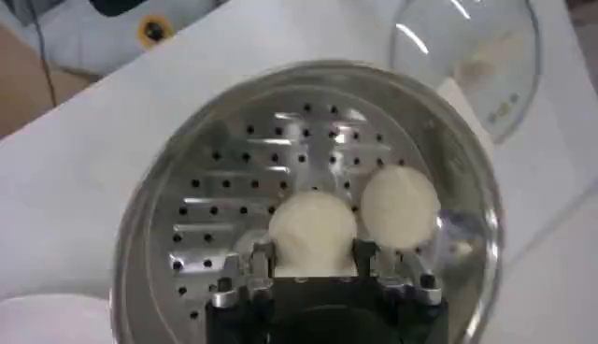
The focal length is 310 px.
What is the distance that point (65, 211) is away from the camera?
35.2cm

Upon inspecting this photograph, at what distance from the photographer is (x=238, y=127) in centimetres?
25.4

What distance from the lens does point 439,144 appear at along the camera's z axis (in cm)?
26.9

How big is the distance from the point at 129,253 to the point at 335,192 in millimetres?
173

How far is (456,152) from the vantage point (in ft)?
0.835

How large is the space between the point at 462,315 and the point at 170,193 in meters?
0.270

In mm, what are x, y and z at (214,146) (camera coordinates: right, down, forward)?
(-71, -25, 250)

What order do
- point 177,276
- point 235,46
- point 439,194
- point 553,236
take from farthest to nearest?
point 553,236 → point 235,46 → point 439,194 → point 177,276

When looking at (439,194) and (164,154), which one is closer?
(164,154)

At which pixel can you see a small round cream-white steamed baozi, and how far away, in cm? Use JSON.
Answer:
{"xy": [313, 230], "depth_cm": 18.1}

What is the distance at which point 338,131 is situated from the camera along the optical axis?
0.922 feet

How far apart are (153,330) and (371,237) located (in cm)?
19.6

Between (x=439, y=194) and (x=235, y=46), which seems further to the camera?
(x=235, y=46)

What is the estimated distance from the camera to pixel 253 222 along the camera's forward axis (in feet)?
0.874

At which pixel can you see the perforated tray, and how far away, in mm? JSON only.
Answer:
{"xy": [225, 200], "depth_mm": 257}

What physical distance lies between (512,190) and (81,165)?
0.657m

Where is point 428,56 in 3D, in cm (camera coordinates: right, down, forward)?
(19.5, -18.3, 46.3)

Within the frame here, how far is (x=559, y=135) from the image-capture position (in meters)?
0.550

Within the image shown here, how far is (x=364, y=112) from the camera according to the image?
286mm
